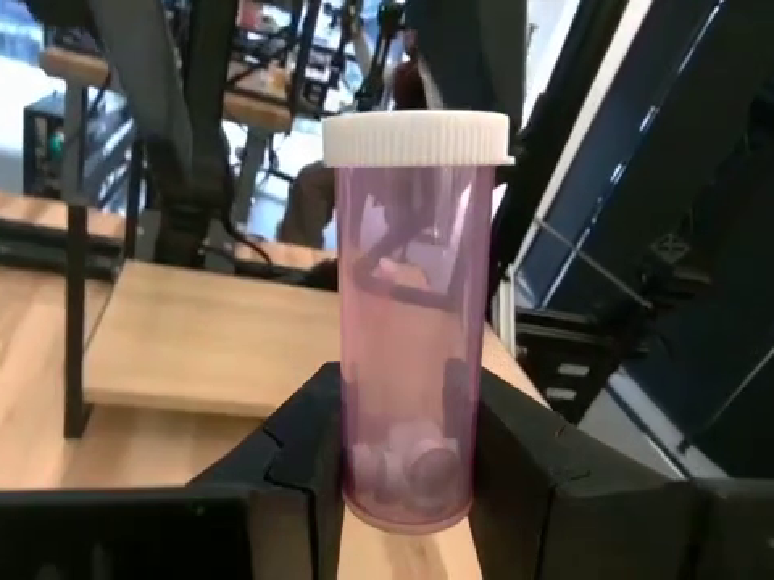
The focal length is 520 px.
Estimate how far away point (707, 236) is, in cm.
65.6
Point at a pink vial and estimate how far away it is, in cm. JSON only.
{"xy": [413, 158], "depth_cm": 6.7}
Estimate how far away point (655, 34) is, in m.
2.622
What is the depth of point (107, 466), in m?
0.357
